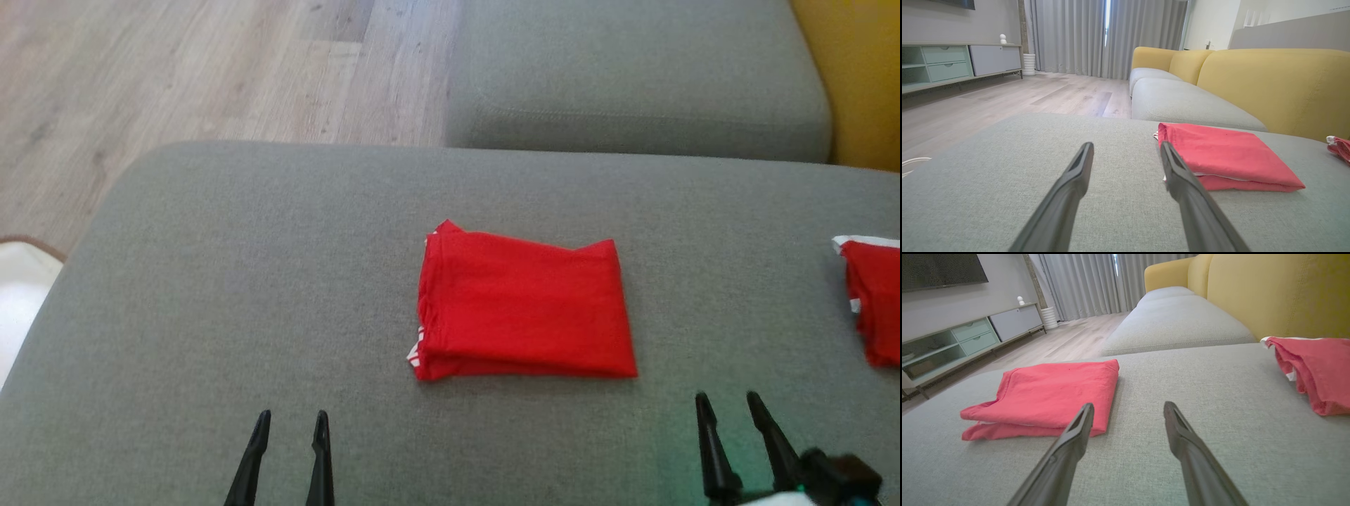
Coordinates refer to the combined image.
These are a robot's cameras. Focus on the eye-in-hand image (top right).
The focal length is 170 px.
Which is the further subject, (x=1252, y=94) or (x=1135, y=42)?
(x=1135, y=42)

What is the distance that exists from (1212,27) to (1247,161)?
2427mm

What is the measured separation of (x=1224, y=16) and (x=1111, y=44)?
217.6 cm

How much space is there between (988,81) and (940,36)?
75.1cm

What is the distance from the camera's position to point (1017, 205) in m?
0.203

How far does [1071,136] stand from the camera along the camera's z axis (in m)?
0.359

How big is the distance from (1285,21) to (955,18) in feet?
10.216

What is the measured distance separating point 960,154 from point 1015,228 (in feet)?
0.703

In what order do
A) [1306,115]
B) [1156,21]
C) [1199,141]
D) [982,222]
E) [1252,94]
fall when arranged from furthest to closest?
1. [1156,21]
2. [1252,94]
3. [1306,115]
4. [1199,141]
5. [982,222]

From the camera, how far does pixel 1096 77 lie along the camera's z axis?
3.498 meters

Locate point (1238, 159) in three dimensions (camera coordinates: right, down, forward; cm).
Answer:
(18.3, 4.3, 27.5)

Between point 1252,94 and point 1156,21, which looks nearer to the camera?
point 1252,94

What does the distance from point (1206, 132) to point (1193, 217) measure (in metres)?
0.307

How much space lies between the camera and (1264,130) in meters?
0.722

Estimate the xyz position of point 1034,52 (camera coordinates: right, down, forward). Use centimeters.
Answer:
(-190.9, -169.8, 351.1)

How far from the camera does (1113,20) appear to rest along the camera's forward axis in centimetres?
326.4

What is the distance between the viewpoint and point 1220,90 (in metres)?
1.216

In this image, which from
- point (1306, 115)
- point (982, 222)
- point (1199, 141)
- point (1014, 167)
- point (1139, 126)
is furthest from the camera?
point (1306, 115)

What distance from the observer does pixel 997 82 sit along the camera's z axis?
2.348m

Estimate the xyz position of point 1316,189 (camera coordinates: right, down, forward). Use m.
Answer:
(0.326, 0.096, 0.274)

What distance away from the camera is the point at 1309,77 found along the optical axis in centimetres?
62.1

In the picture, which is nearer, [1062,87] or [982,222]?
[982,222]

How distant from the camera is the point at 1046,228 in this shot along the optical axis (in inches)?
2.20
